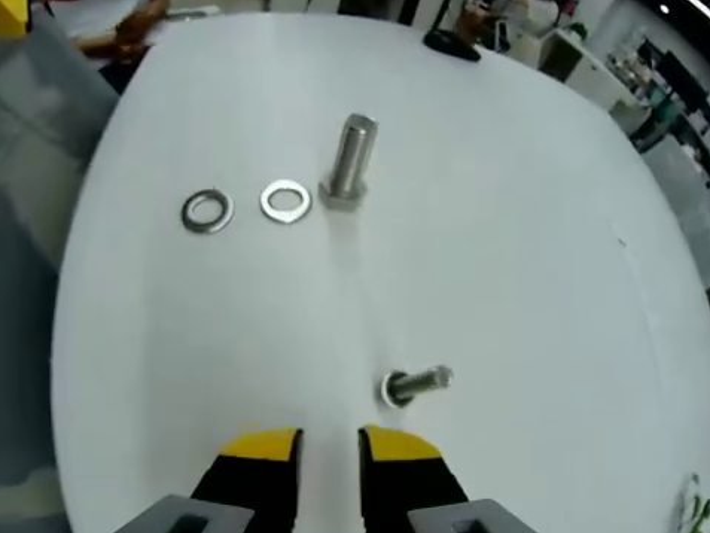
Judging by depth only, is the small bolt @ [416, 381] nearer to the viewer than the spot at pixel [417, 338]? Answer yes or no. yes
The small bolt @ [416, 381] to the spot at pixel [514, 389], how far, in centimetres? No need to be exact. 10 centimetres
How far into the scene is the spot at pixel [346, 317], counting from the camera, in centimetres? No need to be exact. 18 centimetres
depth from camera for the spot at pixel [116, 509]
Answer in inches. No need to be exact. 4 inches
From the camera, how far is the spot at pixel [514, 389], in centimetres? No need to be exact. 18 centimetres
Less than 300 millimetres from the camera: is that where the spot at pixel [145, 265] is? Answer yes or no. yes
